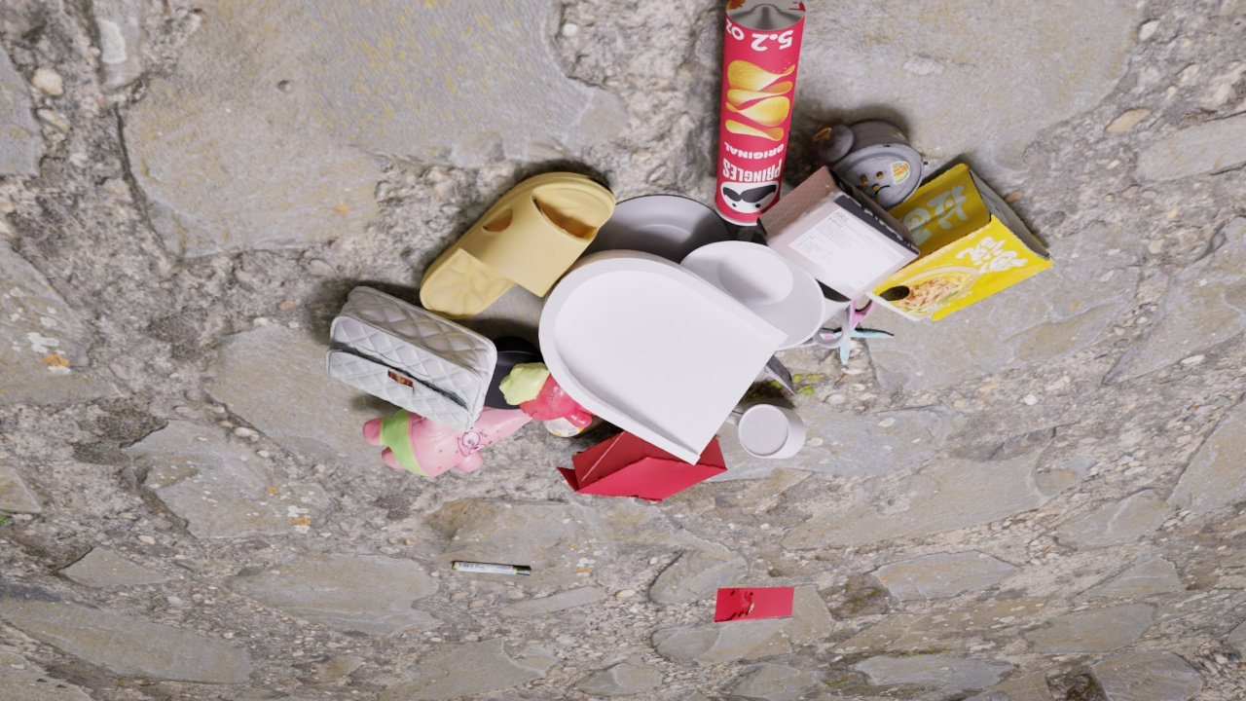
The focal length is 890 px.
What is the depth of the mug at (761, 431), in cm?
126.7
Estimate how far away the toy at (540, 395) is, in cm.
110.1
